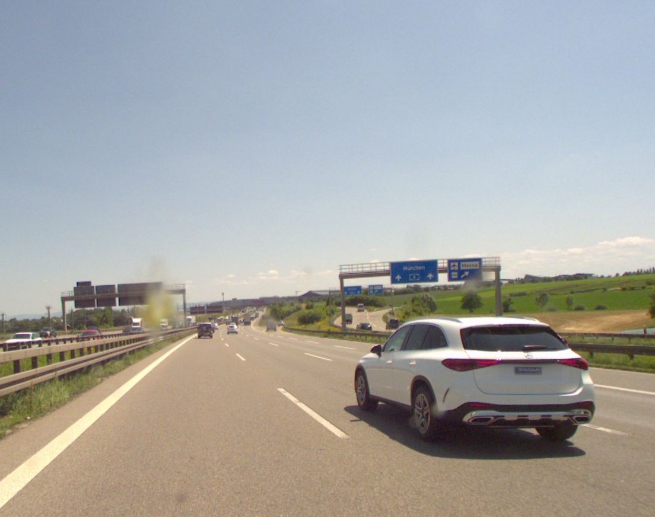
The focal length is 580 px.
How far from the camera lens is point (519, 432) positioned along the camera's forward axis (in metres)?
6.08

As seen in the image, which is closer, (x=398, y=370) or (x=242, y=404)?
(x=398, y=370)

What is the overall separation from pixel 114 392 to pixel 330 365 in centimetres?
1130

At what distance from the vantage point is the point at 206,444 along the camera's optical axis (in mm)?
7243

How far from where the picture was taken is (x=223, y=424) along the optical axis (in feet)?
28.9

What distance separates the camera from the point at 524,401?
6102 mm

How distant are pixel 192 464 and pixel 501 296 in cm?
6774

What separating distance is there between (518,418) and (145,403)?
7.69 m

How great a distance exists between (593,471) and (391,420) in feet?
10.9

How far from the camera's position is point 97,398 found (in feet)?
38.3

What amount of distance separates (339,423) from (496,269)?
6400 cm

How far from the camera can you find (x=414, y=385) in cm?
833

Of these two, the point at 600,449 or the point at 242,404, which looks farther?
the point at 242,404

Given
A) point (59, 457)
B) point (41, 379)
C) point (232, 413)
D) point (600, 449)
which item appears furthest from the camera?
point (41, 379)

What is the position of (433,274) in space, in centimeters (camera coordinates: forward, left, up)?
(6966, -1105, -203)

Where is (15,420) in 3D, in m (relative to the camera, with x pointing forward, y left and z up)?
(8.11, 4.94, -2.50)

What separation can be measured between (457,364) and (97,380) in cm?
1140

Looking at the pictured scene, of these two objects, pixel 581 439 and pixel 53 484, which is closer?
pixel 53 484

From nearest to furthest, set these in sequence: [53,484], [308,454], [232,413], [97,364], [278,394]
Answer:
[53,484] → [308,454] → [232,413] → [278,394] → [97,364]

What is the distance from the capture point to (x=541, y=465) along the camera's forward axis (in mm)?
6711

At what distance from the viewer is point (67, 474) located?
5.40 m

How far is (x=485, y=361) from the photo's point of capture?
667 cm

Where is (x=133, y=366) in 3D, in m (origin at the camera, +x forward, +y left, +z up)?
(22.15, 7.92, -4.27)
